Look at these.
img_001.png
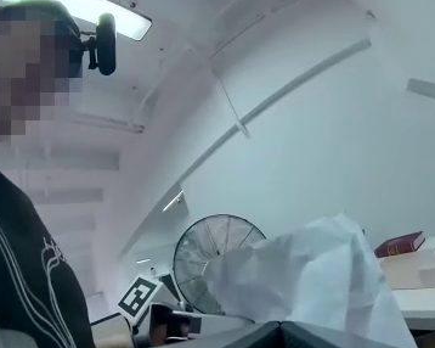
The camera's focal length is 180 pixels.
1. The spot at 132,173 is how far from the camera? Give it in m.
3.18 m
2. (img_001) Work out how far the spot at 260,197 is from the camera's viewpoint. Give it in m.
1.43 m
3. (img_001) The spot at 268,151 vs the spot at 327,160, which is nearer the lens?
The spot at 327,160
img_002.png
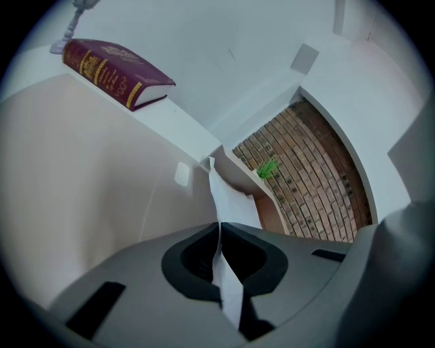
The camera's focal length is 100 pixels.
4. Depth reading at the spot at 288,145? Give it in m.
0.68 m
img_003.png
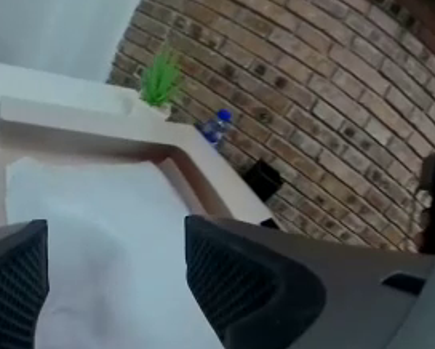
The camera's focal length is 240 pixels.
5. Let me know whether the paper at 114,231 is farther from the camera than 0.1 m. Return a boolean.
True
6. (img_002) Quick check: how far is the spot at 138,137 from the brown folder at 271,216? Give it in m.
0.28 m
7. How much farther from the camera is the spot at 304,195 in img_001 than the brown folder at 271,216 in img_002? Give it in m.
0.96 m
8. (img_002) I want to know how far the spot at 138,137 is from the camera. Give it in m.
0.10 m
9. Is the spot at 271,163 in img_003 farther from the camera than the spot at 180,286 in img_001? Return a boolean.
False
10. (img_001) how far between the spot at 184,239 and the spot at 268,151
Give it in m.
0.92 m
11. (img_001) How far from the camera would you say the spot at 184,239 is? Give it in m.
1.35 m
